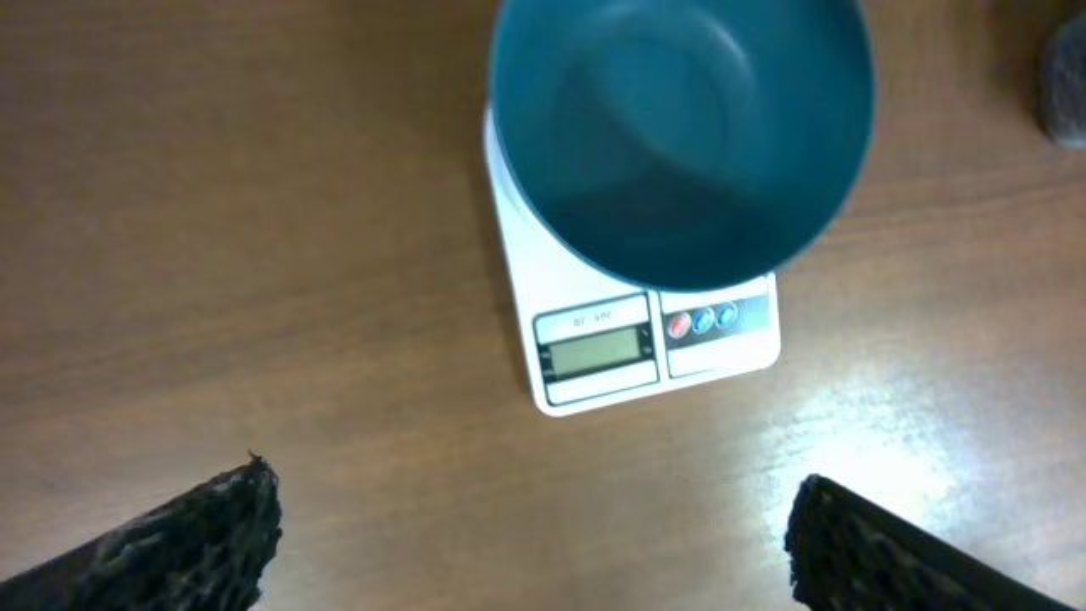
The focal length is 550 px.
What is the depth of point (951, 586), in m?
0.06
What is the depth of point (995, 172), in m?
0.37
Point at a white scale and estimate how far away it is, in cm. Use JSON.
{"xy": [623, 341], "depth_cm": 31.7}
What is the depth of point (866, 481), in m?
0.37
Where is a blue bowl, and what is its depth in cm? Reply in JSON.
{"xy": [684, 107], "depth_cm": 29.1}
